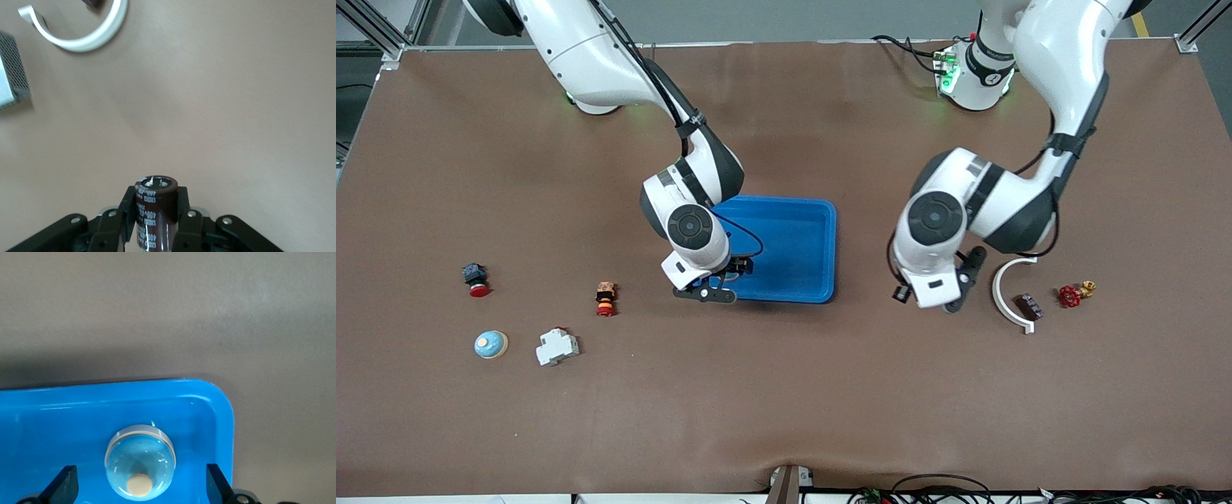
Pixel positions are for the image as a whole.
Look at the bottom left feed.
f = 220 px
> How far past the fingertips, in the pointing direction, is the bell near 140,462? Answer in a sentence.
Moving straight along its axis, the tool tip reaches the level of the bell near 140,462 after 1.0 cm.
> What's the sideways correction so the jaws line up with the bell near 140,462? Answer in a sentence.
The side-to-side move that centers the gripper on the bell near 140,462 is 0.1 cm to the left.
